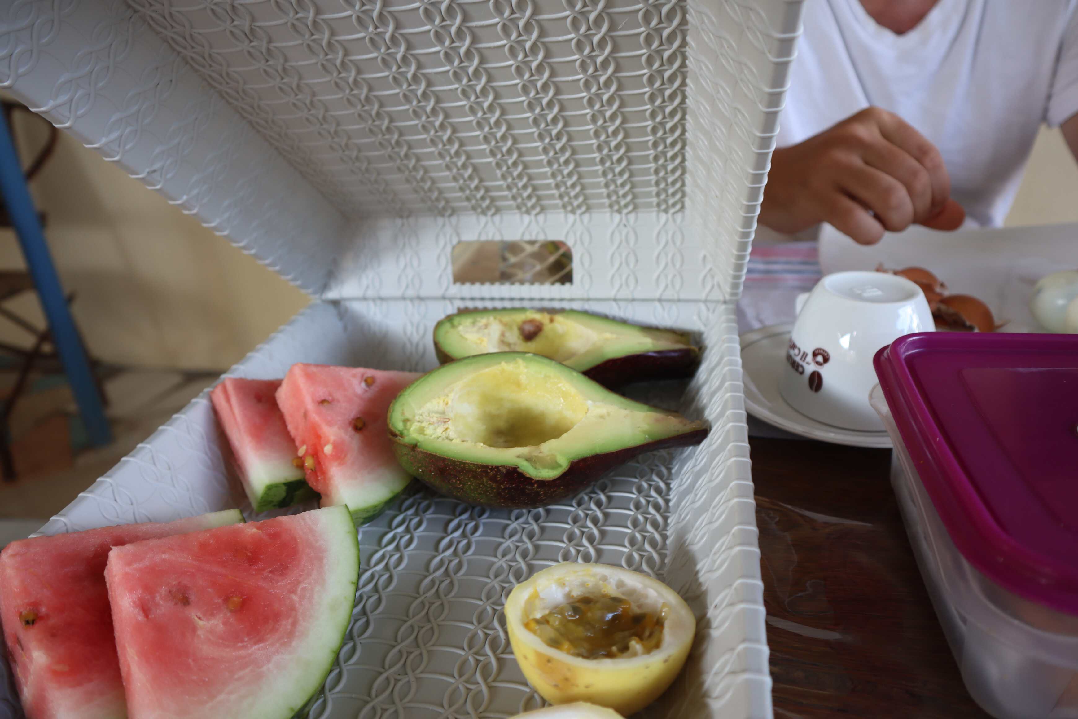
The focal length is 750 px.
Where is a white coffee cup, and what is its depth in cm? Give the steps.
Position in the image: (847, 344)
Endpoints: (805, 414), (888, 275)
Span in the image = sqrt((888 - 805)**2 + (414 - 275)**2) = 162 px
True span ~ 7.9 cm
Depth = focal length * true span / span in the image = 750 * 7.9 / 162 = 36.6 cm
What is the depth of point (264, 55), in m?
0.349
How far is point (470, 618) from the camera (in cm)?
31.4
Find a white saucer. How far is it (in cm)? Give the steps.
Position in the image: (774, 403)
Endpoints: (741, 344), (889, 447)
Span in the image = sqrt((889 - 741)**2 + (447 - 344)**2) = 180 px
True span ~ 9.7 cm
Depth = focal length * true span / span in the image = 750 * 9.7 / 180 = 40.4 cm
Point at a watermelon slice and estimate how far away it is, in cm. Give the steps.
Position in the image: (345, 434)
Endpoints: (322, 364), (374, 516)
Span in the image = sqrt((374 - 322)**2 + (516 - 364)**2) = 161 px
True span ~ 8.0 cm
Depth = focal length * true span / span in the image = 750 * 8.0 / 161 = 37.3 cm
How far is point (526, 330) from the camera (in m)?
0.433
